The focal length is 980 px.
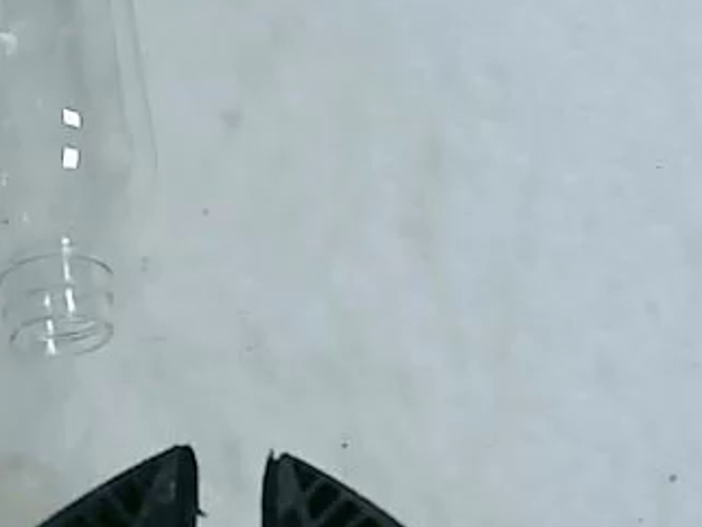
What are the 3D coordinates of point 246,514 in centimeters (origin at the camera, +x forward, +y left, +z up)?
(18.1, 2.0, -4.7)

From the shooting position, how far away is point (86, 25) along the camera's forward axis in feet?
0.75

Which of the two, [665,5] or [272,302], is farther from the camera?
[665,5]

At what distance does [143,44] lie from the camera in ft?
0.75

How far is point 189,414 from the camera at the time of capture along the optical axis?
0.618 feet

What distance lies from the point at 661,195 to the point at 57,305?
0.461 ft

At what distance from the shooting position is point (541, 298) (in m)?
0.22

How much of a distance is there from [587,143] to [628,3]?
49mm

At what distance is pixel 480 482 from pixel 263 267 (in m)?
0.06

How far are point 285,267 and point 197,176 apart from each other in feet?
0.09

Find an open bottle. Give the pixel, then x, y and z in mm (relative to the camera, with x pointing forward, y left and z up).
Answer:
(51, 106), at (215, 66, 35)

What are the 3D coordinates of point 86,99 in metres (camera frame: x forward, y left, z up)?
(0.218, 0.059, 0.036)

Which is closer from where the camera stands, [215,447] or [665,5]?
[215,447]

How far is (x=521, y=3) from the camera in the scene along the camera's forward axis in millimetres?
261

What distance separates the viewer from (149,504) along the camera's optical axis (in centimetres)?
12.0

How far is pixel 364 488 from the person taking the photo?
0.19 metres

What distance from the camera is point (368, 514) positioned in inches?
4.69
